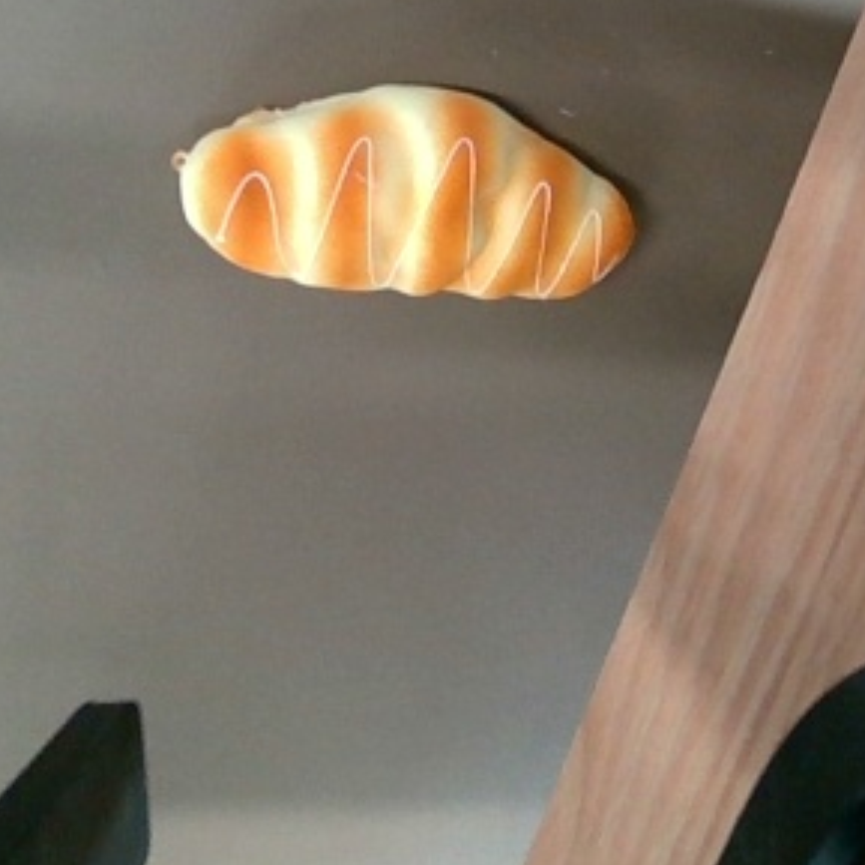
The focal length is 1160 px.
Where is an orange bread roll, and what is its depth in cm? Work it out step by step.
Position in the image: (408, 193)
Edge pixels: (176, 175), (630, 204)
Size in pixels = √((630 - 176)² + (204 - 175)²) = 455 px
Physical size ≈ 13.4 cm
Depth = focal length × physical size / size in pixels = 1160 × 13.4 / 455 = 34.2 cm
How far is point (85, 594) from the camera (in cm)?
38.9
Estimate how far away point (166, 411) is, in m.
0.369
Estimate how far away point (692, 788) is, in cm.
19.2
